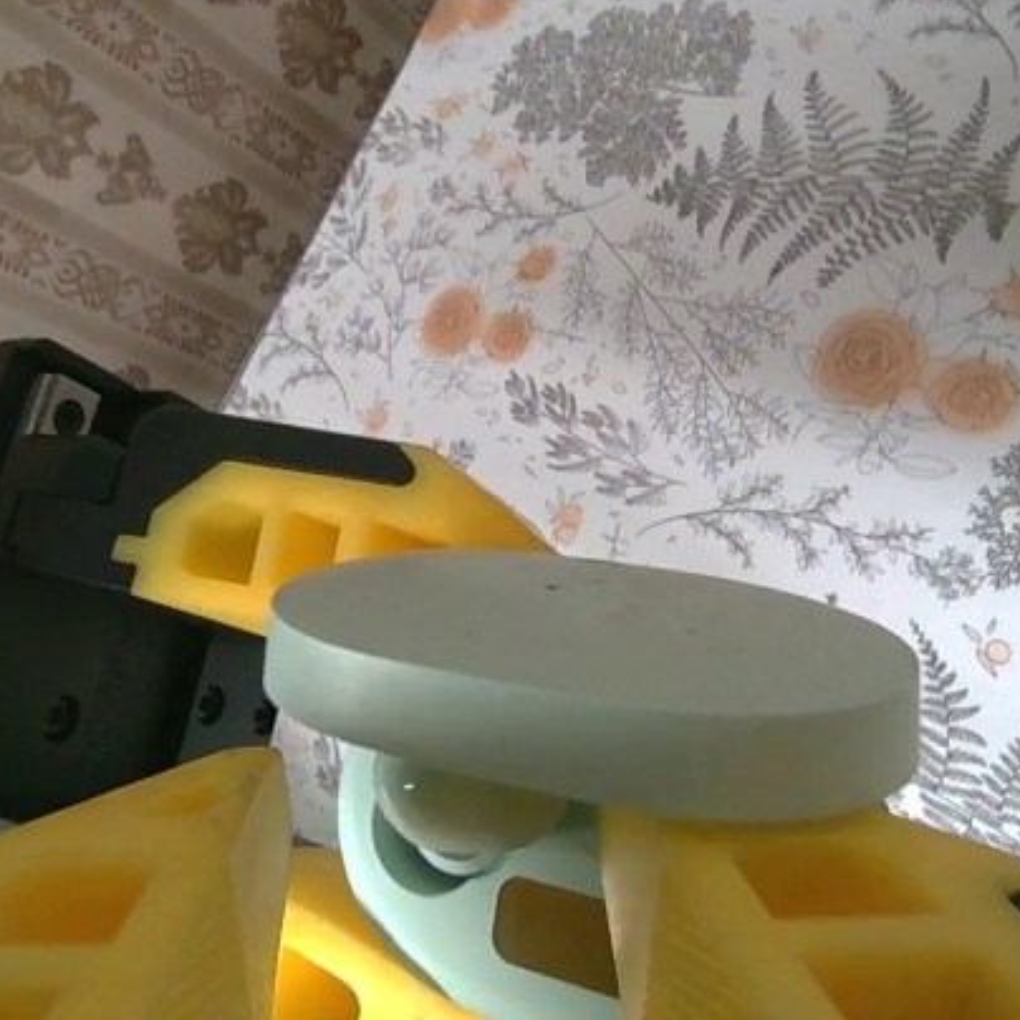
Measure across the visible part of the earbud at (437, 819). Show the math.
Actual span ≈ 1.7 cm
Endpoints: (380, 805), (532, 843)
Span in the image = √((532 − 380)² + (843 − 805)²) = 157 px
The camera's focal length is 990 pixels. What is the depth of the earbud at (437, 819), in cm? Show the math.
Distance = focal length × actual span / span in the image = 990 × 1.7 / 157 = 10.7 cm
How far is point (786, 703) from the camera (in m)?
0.071
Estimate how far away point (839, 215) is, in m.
0.406
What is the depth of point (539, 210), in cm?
51.3
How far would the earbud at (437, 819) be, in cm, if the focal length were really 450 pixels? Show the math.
Distance = focal length × actual span / span in the image = 450 × 1.7 / 157 = 4.9 cm
